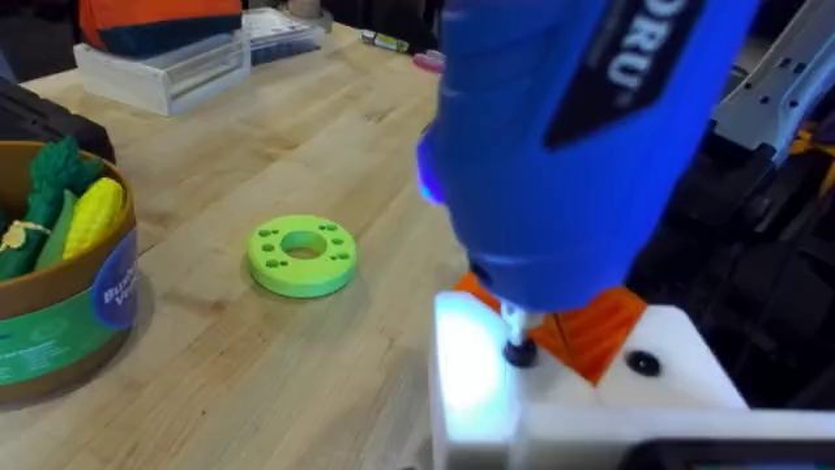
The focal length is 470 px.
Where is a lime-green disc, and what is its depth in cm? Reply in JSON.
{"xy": [303, 248], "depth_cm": 41.3}
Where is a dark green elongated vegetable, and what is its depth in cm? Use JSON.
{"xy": [61, 171], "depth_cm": 26.2}
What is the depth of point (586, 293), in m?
0.120
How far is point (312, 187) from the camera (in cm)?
49.5
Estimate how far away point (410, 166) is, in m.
0.570
